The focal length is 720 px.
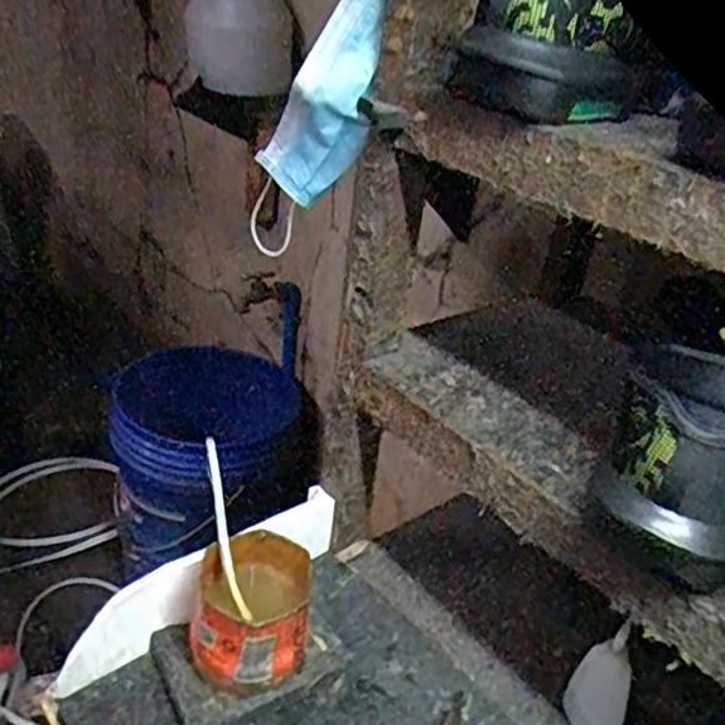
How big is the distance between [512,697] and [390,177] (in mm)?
389

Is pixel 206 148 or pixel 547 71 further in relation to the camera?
pixel 206 148

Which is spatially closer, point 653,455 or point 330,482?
point 653,455

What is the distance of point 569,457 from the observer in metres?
0.475

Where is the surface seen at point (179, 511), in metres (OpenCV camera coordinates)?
(-0.307, 0.249, 1.221)

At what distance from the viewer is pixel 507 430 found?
49.1 cm

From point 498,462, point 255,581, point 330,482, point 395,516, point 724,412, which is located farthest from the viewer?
point 395,516

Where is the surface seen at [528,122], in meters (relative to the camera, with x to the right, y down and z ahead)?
(0.089, -0.129, 0.383)

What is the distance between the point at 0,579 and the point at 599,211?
1142mm

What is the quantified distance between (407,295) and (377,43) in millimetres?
176

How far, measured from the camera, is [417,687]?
1.767 ft

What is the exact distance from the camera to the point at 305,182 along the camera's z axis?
52.7 cm

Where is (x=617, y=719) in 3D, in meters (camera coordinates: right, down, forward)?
(0.177, 0.247, 0.514)

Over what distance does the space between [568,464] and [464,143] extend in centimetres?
21.3

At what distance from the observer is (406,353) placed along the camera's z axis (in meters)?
0.564

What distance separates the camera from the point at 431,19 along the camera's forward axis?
1.422 ft

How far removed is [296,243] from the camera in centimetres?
110.7

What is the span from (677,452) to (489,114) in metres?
0.204

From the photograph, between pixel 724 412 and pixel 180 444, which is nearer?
pixel 724 412

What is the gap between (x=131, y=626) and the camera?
0.514m

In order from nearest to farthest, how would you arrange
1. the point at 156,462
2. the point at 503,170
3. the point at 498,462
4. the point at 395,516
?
the point at 503,170, the point at 498,462, the point at 395,516, the point at 156,462

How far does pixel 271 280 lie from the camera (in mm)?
1148

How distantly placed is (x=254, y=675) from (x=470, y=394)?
240 millimetres
